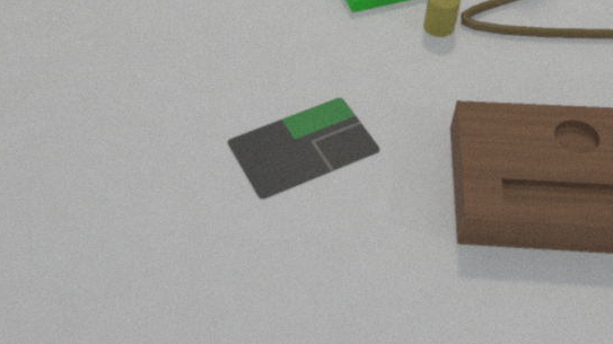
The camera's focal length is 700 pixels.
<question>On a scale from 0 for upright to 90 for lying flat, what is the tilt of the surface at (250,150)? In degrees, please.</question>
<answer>90</answer>
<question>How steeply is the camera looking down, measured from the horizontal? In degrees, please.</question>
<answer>52</answer>
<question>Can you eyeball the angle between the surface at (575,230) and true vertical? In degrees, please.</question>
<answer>2</answer>
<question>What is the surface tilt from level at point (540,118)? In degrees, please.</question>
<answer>0</answer>
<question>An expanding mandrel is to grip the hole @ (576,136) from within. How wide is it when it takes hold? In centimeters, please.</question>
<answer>3</answer>
